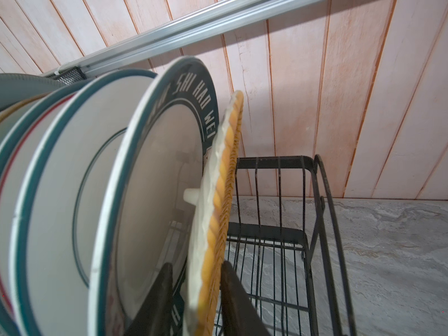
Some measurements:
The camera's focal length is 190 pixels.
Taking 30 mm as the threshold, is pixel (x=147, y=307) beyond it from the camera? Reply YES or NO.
YES
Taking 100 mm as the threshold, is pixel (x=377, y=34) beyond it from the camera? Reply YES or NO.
YES
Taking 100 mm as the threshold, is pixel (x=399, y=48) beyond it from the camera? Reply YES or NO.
YES
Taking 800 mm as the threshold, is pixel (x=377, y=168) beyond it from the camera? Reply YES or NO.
NO
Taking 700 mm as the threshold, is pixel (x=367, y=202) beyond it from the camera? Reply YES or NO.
NO
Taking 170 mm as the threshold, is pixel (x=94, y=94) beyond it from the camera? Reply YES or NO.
NO
